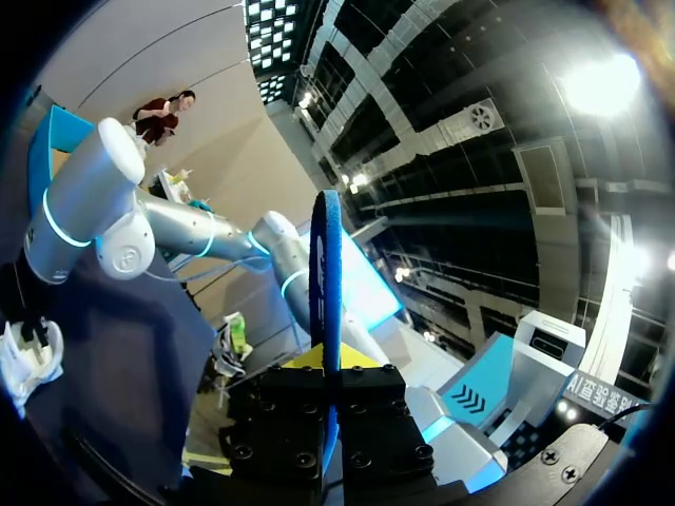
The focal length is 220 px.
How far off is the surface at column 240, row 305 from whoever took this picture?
2.03 m.

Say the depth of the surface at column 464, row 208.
4.47 m.

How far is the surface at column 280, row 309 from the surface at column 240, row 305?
0.40 m.

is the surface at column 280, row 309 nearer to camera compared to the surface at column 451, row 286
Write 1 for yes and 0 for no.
1

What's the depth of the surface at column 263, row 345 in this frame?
2.00 m.

